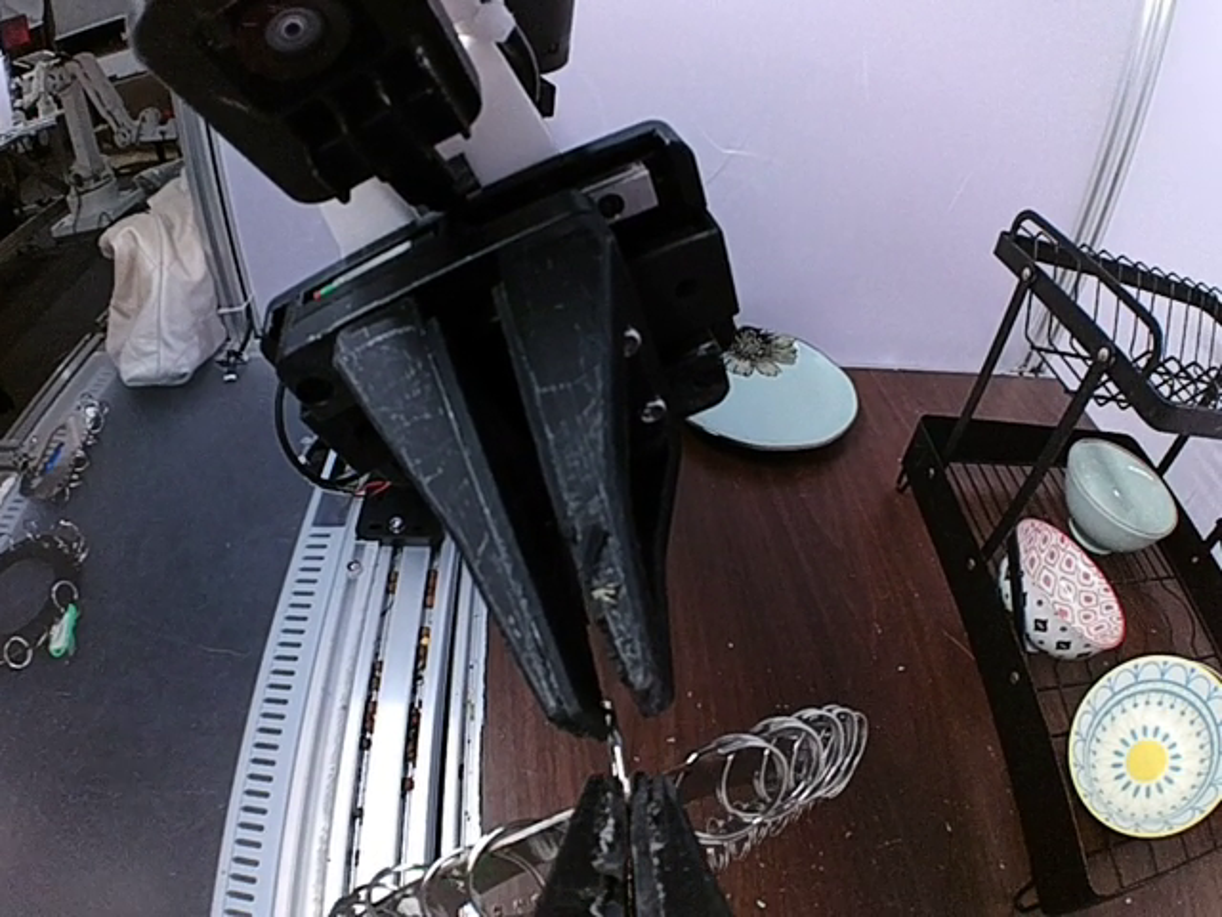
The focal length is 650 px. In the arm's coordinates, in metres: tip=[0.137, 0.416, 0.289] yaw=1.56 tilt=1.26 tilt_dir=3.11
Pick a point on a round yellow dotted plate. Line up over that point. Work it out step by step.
Round yellow dotted plate: pixel (1148, 725)
Spot straight below the gripper: below the image
Error right in the image ≈ 0.379 m
Error up in the image ≈ 0.081 m
Image right, in the arm's axes = (cos(yaw), sin(yaw)) = (cos(1.56), sin(1.56)) = (0.011, 1.000)
Image up, in the arm's axes = (-sin(yaw), cos(yaw)) = (-1.000, 0.011)
Move = error right × image right + error up × image up = 0.379 × (0.011, 1.000) + 0.081 × (-1.000, 0.011) = (-0.077, 0.380) m
Goal = tip + move = (0.137, 0.416) + (-0.077, 0.380) = (0.060, 0.796) m
Length of the move = √((-0.077)² + 0.380²) = 0.388 m
Lined up before the move (within 0.02 m)? 0.388 ≥ 0.02, so no
